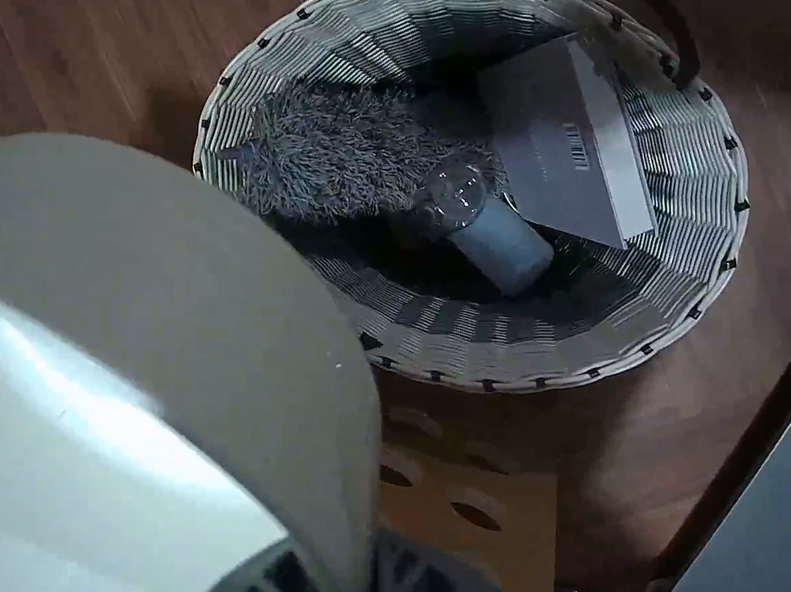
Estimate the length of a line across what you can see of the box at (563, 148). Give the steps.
Real size ≈ 16.1 cm
Edge pixels: (536, 46), (587, 239)
Size in pixels = √((587 − 536)² + (239 − 46)²) = 200 px
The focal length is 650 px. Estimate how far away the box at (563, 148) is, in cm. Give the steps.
Distance from the camera = focal length × real size ÷ size in pixels = 650 × 16.1 ÷ 200 = 52.3 cm
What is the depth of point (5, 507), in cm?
16.4
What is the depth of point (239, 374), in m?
0.087
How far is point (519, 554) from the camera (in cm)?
51.4
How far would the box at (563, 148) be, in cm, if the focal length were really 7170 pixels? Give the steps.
Distance from the camera = focal length × real size ÷ size in pixels = 7170 × 16.1 ÷ 200 = 577.2 cm
